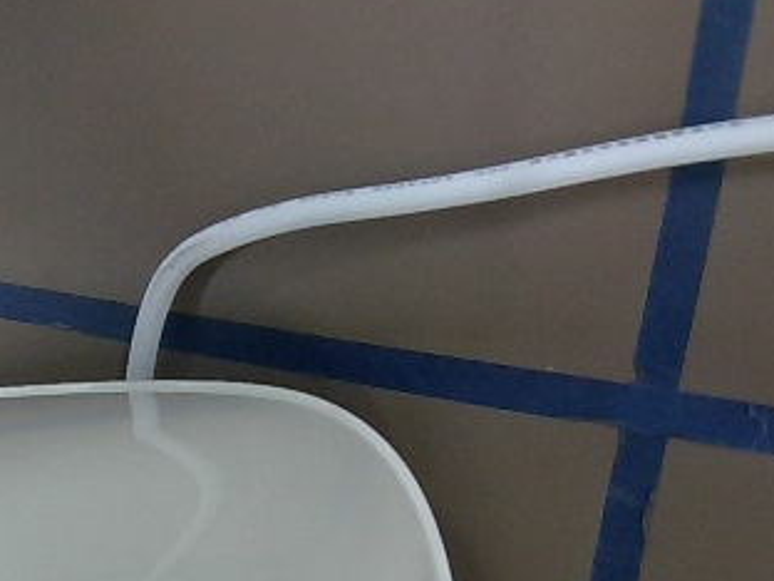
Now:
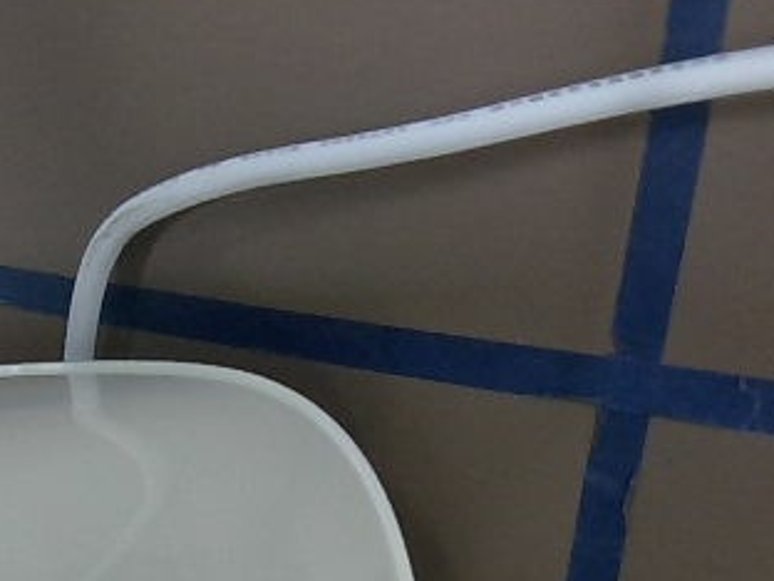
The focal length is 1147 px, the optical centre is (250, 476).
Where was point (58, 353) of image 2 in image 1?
[120, 373]
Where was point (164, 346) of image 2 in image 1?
[218, 369]
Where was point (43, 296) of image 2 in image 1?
[104, 322]
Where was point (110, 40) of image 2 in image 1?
[176, 91]
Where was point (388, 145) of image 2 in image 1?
[433, 191]
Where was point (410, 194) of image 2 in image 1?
[452, 236]
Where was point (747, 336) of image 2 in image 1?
[756, 367]
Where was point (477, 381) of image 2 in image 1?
[510, 404]
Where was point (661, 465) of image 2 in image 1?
[677, 482]
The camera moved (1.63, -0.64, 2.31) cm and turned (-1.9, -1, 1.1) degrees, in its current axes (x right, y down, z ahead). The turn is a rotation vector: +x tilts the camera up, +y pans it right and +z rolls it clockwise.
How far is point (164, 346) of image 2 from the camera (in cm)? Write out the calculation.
In image 1: (218, 369)
Lens distortion: small
Corrected for the turn = (218, 369) rotated by (1.9, 1, -1.1) degrees = (236, 331)
Shift in x = 236 - 164 = 72 px
Pixels from centre = 236 - 250 = -14 px
Depth = (focal length · move right - pixels from centre · move ahead) / shift = (1147 · 1.63 - (-14) · 2.31) / 72 = (1869.61 - (-32.34)) / 72 = 1901.95 / 72 = 26.4 cm
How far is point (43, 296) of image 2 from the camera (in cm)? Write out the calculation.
In image 1: (104, 322)
Lens distortion: small
Corrected for the turn = (104, 322) rotated by (1.9, 1, -1.1) degrees = (120, 286)
Shift in x = 120 - 43 = 77 px
Pixels from centre = 120 - 250 = -130 px
Depth = (focal length · move right - pixels from centre · move ahead) / shift = (1147 · 1.63 - (-130) · 2.31) / 77 = (1869.61 - (-300.3)) / 77 = 2169.91 / 77 = 28.2 cm
